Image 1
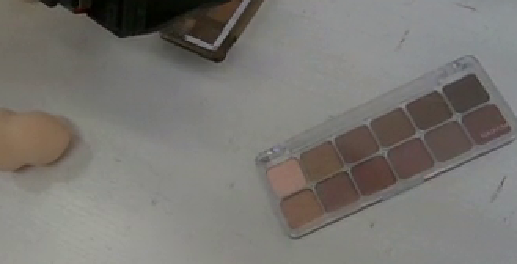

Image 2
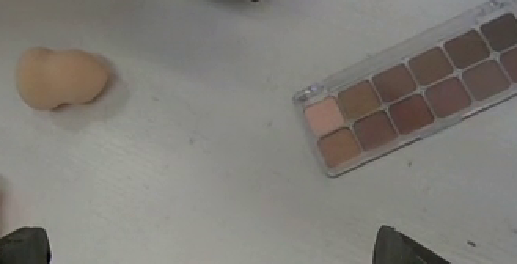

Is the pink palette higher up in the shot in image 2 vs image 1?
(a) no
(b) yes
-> (b)
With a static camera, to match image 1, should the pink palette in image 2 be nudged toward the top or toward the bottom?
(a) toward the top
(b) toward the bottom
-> (b)
